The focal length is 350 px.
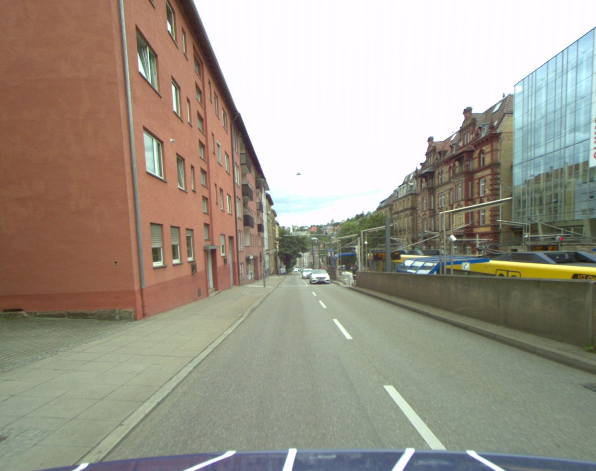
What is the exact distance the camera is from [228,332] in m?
8.95

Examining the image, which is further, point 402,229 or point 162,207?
point 402,229

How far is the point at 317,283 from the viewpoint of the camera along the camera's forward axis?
3546cm

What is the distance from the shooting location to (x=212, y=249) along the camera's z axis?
17.6m

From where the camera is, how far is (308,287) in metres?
28.7

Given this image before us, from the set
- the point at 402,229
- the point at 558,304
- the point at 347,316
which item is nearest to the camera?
the point at 558,304

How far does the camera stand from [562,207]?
118ft

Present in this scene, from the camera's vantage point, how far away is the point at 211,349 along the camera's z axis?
7.01 meters

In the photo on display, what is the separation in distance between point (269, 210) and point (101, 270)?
5867 centimetres

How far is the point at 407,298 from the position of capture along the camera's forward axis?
1356cm

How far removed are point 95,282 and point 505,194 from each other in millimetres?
45407

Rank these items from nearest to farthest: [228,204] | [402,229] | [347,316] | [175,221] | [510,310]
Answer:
[510,310] → [347,316] → [175,221] → [228,204] → [402,229]

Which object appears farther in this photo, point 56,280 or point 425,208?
point 425,208

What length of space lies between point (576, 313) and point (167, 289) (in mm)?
10844

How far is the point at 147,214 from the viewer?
10.4 meters

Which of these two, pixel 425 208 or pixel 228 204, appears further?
pixel 425 208

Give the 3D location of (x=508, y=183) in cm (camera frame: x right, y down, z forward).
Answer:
(2491, -595, 4265)

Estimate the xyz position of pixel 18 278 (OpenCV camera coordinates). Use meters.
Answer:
(-7.50, 1.17, 9.10)

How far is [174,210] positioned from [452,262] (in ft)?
35.0

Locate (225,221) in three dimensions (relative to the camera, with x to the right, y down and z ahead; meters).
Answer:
(-4.75, -0.80, 22.60)

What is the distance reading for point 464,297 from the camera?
889cm

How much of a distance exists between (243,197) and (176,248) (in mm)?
19246

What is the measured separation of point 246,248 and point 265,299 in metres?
14.2
